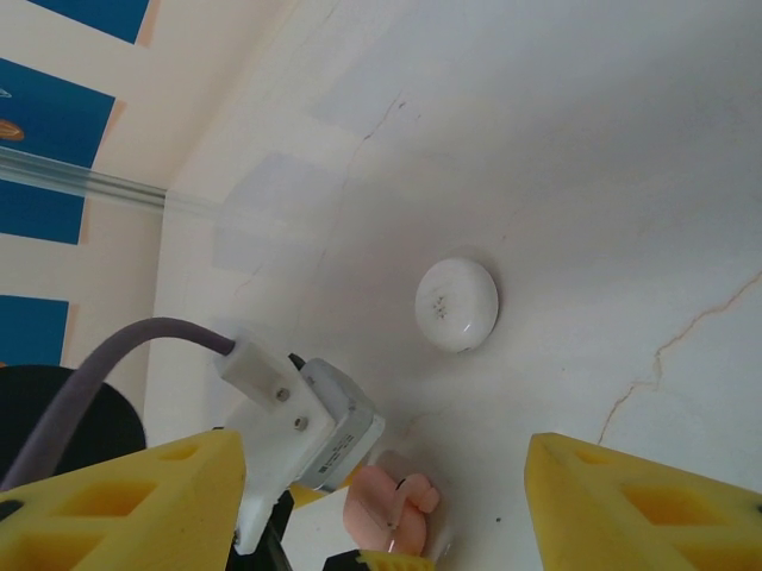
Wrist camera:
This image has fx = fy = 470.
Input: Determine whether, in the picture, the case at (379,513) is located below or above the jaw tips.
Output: below
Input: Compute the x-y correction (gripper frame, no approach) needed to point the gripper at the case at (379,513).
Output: left by 0.002 meters; down by 0.150 meters
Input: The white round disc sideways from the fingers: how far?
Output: right by 0.036 meters
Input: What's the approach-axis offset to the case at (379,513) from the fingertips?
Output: approximately 0.100 meters
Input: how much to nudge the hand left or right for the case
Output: left by 0.002 meters
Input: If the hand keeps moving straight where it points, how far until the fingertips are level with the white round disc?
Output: approximately 0.131 meters
